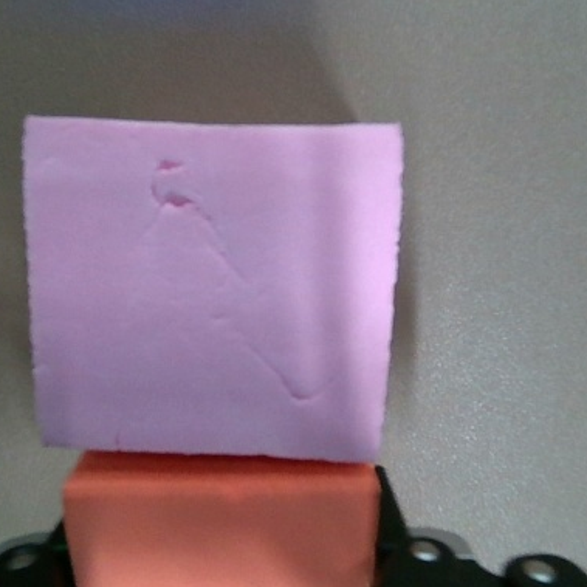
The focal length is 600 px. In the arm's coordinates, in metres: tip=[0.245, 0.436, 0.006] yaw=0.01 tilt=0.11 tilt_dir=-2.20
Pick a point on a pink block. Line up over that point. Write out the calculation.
Pink block: at (216, 287)
Where the gripper would land: (239, 490)
Error right in the picture ≈ 0.004 m
Error up in the picture ≈ 0.068 m
Picture right, in the arm's axes = (cos(yaw), sin(yaw)) = (cos(0.01), sin(0.01)) = (1.000, 0.010)
Picture up, in the arm's axes = (-sin(yaw), cos(yaw)) = (-0.010, 1.000)
Move = error right × picture right + error up × picture up = 0.004 × (1.000, 0.010) + 0.068 × (-0.010, 1.000) = (0.003, 0.068) m
Goal = tip + move = (0.245, 0.436) + (0.003, 0.068) = (0.248, 0.504) m
Distance to move = √(0.003² + 0.068²) = 0.068 m
Already lined up (within 0.02 m)? 0.068 ≥ 0.02, so no
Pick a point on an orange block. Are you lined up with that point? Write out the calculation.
Orange block: at (222, 539)
Where the gripper would land: (239, 490)
Error right in the picture ≈ 0.004 m
Error up in the picture ≈ 0.021 m, ignoring height (the point only appears below the landing spot because of the viewpoint)
Picture right, in the arm's axes = (cos(yaw), sin(yaw)) = (cos(0.01), sin(0.01)) = (1.000, 0.010)
Picture up, in the arm's axes = (-sin(yaw), cos(yaw)) = (-0.010, 1.000)
Move = error right × picture right + error up × picture up = 0.004 × (1.000, 0.010) + 0.021 × (-0.010, 1.000) = (0.004, 0.021) m
Goal = tip + move = (0.245, 0.436) + (0.004, 0.021) = (0.249, 0.457) m
Distance to move = √(0.004² + 0.021²) = 0.021 m
Lined up (within 0.02 m)? 0.021 ≥ 0.02, so no
